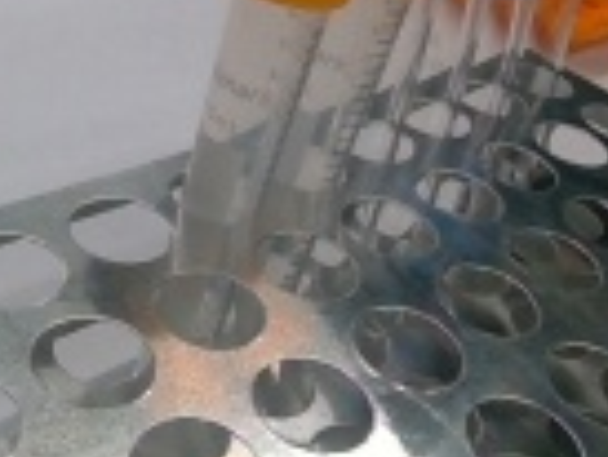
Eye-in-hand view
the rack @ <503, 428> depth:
16.1 centimeters.
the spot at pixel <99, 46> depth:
37.3 centimeters.
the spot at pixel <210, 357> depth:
15.1 centimeters.
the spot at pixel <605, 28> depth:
47.3 centimeters.
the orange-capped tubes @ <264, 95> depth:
16.6 centimeters.
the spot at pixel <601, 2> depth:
46.1 centimeters.
